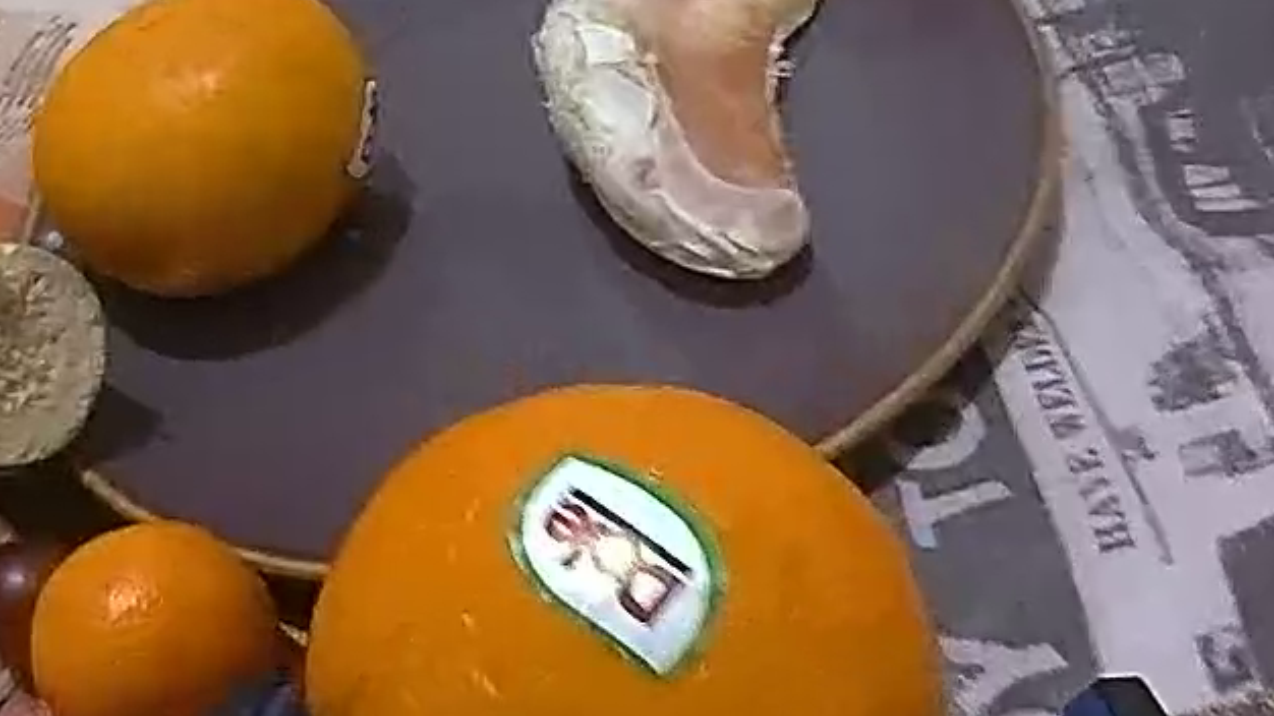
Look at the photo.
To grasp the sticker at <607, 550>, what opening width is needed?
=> 1.3 cm.
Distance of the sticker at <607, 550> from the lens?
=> 10.7 cm.
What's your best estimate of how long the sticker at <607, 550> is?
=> 2.0 cm.
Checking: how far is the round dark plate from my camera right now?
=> 21.7 cm.
